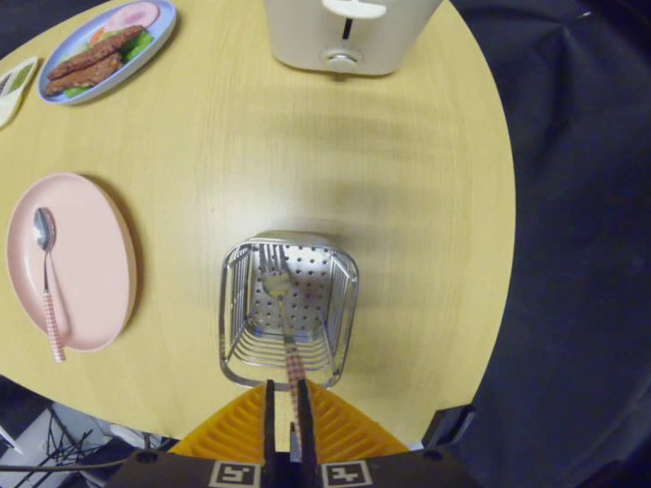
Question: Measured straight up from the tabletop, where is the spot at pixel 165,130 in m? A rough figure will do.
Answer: 0.00 m

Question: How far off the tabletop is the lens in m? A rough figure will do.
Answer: 0.26 m

